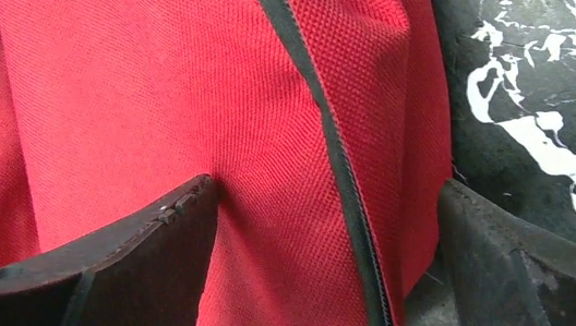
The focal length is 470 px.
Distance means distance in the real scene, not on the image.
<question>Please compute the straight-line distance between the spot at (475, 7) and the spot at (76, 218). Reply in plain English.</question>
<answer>From the spot at (475, 7) to the spot at (76, 218) it is 16.0 centimetres.</answer>
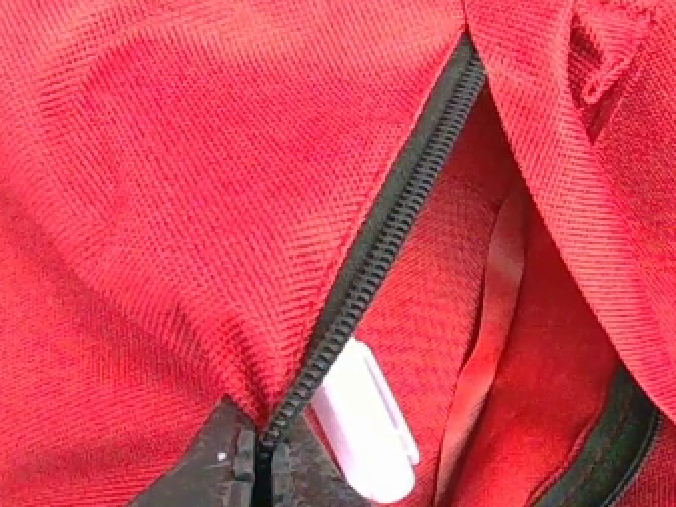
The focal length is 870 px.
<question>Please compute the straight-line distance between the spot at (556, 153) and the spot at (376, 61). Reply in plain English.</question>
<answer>From the spot at (556, 153) to the spot at (376, 61) it is 3.8 centimetres.</answer>
